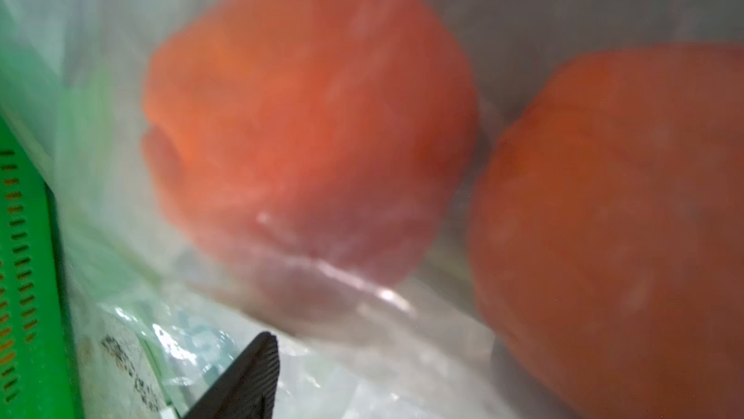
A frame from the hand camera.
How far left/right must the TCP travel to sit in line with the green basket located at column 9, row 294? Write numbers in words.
Twenty centimetres to the left.
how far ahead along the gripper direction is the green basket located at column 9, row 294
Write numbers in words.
Six centimetres.
